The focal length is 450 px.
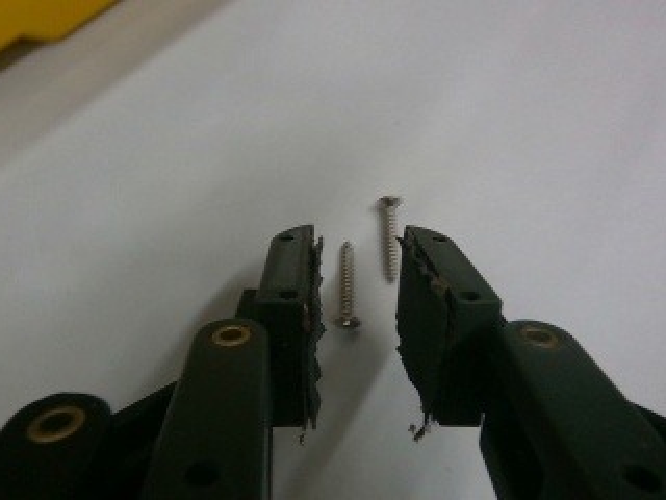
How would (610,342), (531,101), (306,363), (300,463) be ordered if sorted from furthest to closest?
1. (531,101)
2. (610,342)
3. (300,463)
4. (306,363)

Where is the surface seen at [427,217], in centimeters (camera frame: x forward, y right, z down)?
(13.5, 2.8, -1.0)

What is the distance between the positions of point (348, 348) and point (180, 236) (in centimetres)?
5.5

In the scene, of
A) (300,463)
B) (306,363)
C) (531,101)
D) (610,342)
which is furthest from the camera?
(531,101)

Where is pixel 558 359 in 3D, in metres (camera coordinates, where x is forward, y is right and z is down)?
(0.066, 0.032, 0.016)

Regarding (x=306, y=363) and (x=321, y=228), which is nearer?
(x=306, y=363)

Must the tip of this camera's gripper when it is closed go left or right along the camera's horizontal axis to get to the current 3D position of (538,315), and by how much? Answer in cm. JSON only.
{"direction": "right", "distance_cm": 5.1}

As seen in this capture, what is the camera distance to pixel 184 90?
0.470 ft

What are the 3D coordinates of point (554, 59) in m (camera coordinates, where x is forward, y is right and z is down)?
(0.170, 0.082, -0.071)

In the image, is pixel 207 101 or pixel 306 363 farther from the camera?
pixel 207 101

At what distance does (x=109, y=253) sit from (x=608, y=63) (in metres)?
0.187

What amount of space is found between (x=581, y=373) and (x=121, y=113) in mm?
137

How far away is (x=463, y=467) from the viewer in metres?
0.108

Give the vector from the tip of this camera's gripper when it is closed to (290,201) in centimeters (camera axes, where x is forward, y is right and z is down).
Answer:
(1.8, -1.8, -2.2)

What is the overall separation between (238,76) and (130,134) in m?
0.040

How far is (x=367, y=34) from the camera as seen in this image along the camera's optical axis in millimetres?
164

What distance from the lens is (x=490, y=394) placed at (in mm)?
73

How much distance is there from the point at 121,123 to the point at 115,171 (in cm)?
1.7

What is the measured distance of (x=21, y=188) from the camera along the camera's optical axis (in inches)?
4.81

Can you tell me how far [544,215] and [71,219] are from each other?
138 millimetres

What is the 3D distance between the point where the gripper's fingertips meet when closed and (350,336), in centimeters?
1.5

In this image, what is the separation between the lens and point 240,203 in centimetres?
12.9

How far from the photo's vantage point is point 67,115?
134 mm

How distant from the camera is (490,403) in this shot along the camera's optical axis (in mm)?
73

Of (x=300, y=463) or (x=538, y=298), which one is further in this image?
(x=538, y=298)

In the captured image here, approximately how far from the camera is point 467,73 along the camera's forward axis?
0.530 feet

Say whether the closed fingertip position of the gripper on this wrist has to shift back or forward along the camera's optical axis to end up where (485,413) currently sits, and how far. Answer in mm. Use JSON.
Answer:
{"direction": "back", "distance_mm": 38}
